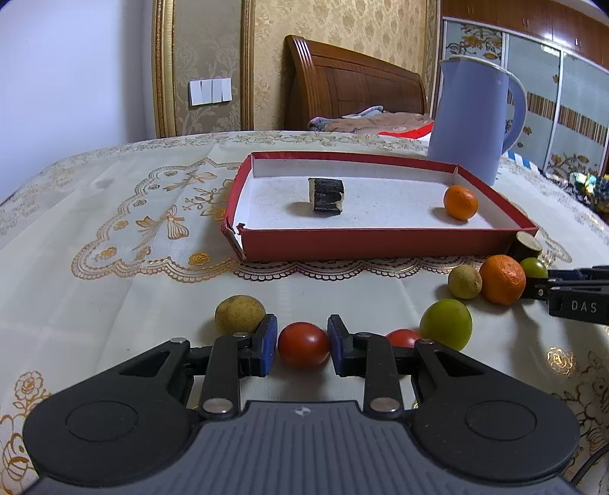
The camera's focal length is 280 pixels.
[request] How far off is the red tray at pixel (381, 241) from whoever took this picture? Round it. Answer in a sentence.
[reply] The distance from the camera to the red tray at pixel (381, 241) is 22 centimeters.
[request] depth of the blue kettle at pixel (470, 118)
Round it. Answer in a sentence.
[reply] The blue kettle at pixel (470, 118) sits 40 centimeters from the camera.
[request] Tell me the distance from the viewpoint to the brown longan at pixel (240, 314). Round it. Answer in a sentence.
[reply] From the look of it, the brown longan at pixel (240, 314) is 15 centimeters from the camera.
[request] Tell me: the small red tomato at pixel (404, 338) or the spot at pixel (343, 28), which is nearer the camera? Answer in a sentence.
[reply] Of the small red tomato at pixel (404, 338) and the spot at pixel (343, 28), the lower depth value goes to the small red tomato at pixel (404, 338).
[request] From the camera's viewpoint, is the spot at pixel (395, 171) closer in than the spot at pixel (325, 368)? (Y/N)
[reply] N
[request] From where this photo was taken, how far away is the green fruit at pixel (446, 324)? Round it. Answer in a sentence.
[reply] The range from the camera to the green fruit at pixel (446, 324) is 15 centimeters.
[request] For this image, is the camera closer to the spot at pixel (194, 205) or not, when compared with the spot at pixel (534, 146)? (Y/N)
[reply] Y
